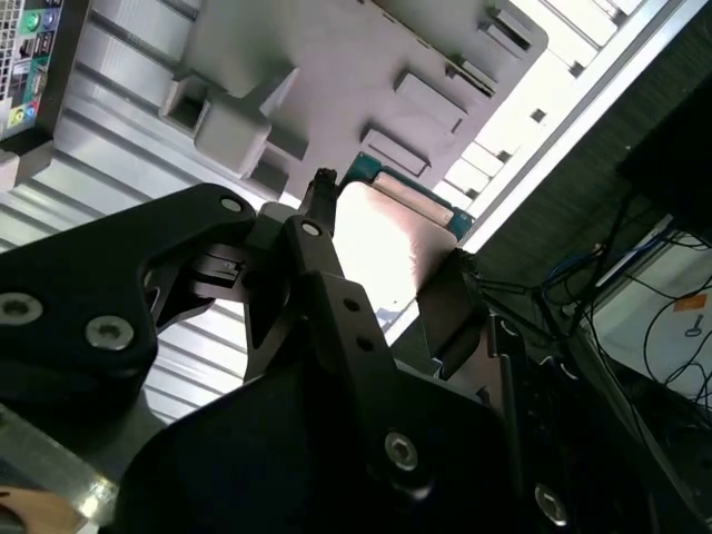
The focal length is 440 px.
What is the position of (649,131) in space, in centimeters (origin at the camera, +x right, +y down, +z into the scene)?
(79.0, -35.7, 116.9)

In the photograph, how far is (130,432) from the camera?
0.062m

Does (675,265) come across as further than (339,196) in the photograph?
Yes

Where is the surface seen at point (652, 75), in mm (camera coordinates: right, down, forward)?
(746, -475, 1091)

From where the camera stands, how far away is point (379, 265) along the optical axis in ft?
0.489

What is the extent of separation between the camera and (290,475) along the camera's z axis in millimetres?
61

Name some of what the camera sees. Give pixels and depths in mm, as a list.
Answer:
- fixture [324,67]: 322 mm
- cpu [384,238]: 143 mm

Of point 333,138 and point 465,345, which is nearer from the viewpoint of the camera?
point 465,345

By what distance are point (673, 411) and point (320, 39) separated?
6.359 ft

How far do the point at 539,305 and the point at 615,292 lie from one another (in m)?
0.231

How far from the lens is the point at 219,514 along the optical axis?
0.173ft

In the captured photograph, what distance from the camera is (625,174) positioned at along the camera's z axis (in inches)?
47.53

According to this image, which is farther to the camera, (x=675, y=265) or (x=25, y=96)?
(x=675, y=265)

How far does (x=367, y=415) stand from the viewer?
0.064m

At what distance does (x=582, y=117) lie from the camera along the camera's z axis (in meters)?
0.343

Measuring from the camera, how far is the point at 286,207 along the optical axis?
0.411 feet

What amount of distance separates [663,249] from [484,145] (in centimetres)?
112.4

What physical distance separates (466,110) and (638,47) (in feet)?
0.419
